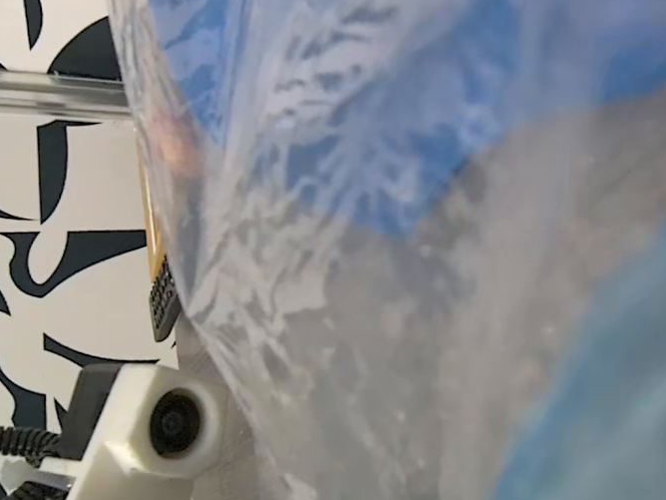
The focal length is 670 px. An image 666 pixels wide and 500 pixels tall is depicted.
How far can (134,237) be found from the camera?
823 mm

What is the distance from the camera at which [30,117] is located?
2.738ft

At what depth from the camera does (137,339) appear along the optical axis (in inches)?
31.02

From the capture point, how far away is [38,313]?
76.8 cm
